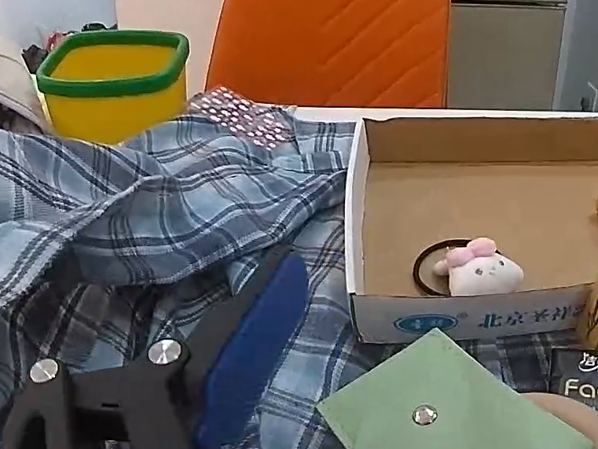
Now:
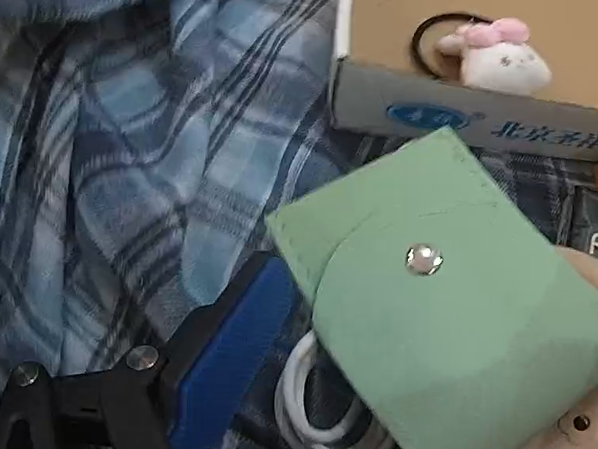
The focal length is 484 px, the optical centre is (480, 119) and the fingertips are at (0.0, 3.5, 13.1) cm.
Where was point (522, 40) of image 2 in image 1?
[492, 252]
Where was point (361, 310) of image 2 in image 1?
out of view
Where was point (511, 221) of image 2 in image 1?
[486, 381]
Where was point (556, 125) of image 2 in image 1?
[525, 308]
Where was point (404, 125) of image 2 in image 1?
[409, 333]
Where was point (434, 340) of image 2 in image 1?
out of view
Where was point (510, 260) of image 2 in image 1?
[487, 406]
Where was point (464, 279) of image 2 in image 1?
[455, 423]
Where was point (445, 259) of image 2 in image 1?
[440, 412]
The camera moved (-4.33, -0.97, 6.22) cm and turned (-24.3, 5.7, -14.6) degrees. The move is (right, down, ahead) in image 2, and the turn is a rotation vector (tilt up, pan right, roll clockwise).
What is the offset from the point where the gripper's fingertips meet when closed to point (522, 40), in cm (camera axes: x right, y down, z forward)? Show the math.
In image 1: (492, 252)
Lens distortion: small
Without the rotation = (492, 252) rotated by (24.3, -5.7, 14.6) degrees = (437, 38)
Parallax in x = 437 - 522 = -85 px
Pixels from centre = 437 - 480 = -43 px
Depth = (focal length * move right - pixels from centre * move ahead) / parallax = (484 * (-4.33) - (-43) * 6.22) / (-85) = (-2095.72 - (-267.46)) / (-85) = -1828.26 / (-85) = 21.5 cm
Right of the camera = (x - centre x) * depth / focal length = (522 - 480) * 21.5 / 484 = 1.9 cm
Down from the camera = (y - centre y) * depth / focal length = (40 - 119) * 21.5 / 484 = -3.5 cm
From the fingertips = (right, down, depth) - fingertips = (1.9, -3.5, 21.5) - (0.0, 3.5, 13.1) = (1.9, -7.0, 8.4) cm
Is that point where the fingertips would close? no
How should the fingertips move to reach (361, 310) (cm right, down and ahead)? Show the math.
In image 1: out of view, so can't triangulate
Depth: about 11.8 cm
Right of the camera: about -3.2 cm
Down from the camera: about 5.0 cm
From the fingertips = (right, down, depth) - fingertips = (-3.2, 5.0, 11.8) - (0.0, 3.5, 13.1) = (-3.2, 1.5, -1.3) cm
Is that point where the fingertips would close? maybe
